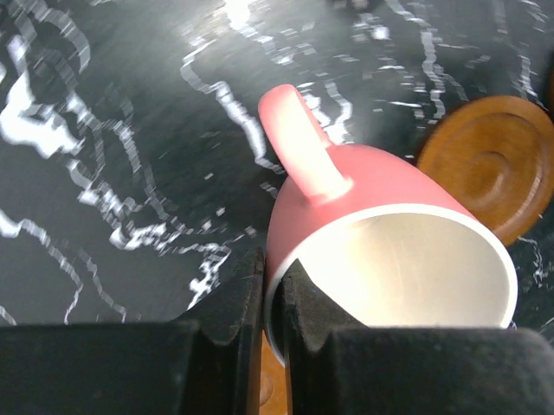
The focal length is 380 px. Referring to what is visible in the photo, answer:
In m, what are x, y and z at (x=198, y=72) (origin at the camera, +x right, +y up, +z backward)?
(-0.042, 0.073, -0.202)

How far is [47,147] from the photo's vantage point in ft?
0.654

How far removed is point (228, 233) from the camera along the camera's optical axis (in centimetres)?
23.5

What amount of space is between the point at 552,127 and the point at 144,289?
28.4cm

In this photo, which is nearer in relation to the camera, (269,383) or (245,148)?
(245,148)

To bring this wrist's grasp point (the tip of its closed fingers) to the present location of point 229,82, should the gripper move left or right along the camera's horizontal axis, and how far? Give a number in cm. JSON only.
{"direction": "left", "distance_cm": 2.4}

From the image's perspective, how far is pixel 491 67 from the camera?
0.232 meters

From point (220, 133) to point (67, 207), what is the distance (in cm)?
9.6

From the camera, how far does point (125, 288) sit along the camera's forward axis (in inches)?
9.19

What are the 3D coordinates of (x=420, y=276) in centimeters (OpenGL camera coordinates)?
(6.2, -3.0, -16.0)

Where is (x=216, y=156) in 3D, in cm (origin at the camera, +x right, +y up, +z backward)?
(-3.5, 2.9, -21.8)

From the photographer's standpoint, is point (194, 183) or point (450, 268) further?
point (194, 183)

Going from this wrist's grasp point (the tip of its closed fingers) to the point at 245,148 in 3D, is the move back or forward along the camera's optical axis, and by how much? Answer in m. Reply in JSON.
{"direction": "forward", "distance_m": 0.070}

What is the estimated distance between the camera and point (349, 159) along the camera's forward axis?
0.145 meters

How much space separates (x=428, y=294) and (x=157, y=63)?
174mm

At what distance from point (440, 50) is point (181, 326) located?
0.241 metres

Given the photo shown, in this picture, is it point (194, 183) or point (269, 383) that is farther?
point (269, 383)

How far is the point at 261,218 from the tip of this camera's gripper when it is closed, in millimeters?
87

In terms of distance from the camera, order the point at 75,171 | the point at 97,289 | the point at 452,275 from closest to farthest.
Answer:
the point at 452,275, the point at 75,171, the point at 97,289

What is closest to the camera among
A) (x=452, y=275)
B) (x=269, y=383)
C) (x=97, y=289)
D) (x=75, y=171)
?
(x=452, y=275)

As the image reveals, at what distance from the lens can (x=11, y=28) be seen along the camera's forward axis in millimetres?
180

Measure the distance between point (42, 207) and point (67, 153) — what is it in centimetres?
3.5

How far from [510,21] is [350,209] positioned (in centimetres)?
20.0

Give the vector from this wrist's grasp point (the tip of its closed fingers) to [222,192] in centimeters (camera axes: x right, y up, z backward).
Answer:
(-3.1, 2.8, -7.6)

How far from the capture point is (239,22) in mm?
198

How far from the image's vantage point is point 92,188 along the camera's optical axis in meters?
0.211

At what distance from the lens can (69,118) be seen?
0.197m
